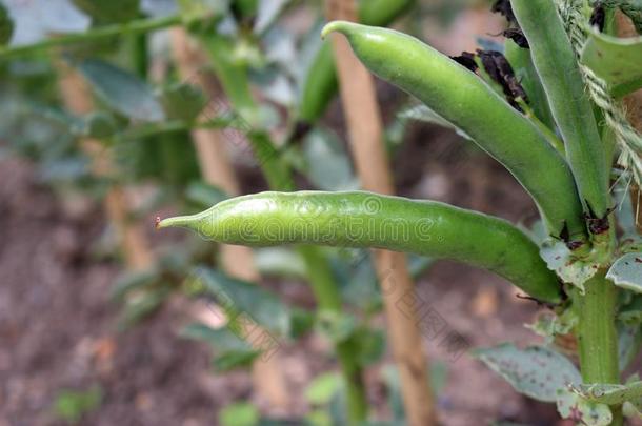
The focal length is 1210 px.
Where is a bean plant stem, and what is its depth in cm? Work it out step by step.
Location: (286, 183)
Endpoints: (217, 35), (365, 417)
Apparent span = √((365 − 217)² + (417 − 35)²) = 410 px
True span ≈ 22.3 cm
Distance from the camera = focal length × true span / apparent span = 1210 × 22.3 / 410 = 65.8 cm
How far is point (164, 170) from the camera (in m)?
0.884
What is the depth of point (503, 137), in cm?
40.4
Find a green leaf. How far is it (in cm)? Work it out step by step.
Location: (530, 369)
Endpoints: (473, 352), (580, 382)
Apparent span = √((580 − 473)² + (382 − 352)²) = 111 px
True span ≈ 4.4 cm
Distance from the camera = focal length × true span / apparent span = 1210 × 4.4 / 111 = 48.0 cm
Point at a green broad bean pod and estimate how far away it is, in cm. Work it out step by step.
Location: (379, 229)
Endpoints: (158, 223), (543, 261)
Apparent span = √((543 − 158)² + (261 − 223)²) = 387 px
True span ≈ 13.1 cm
Distance from the camera = focal length × true span / apparent span = 1210 × 13.1 / 387 = 41.0 cm
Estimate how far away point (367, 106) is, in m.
0.591
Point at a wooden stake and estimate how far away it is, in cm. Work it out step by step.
Location: (225, 182)
Endpoints: (178, 27), (276, 406)
Apparent span = √((276 − 178)² + (406 − 27)²) = 391 px
True span ≈ 25.8 cm
Distance from the camera = focal length × true span / apparent span = 1210 × 25.8 / 391 = 79.8 cm
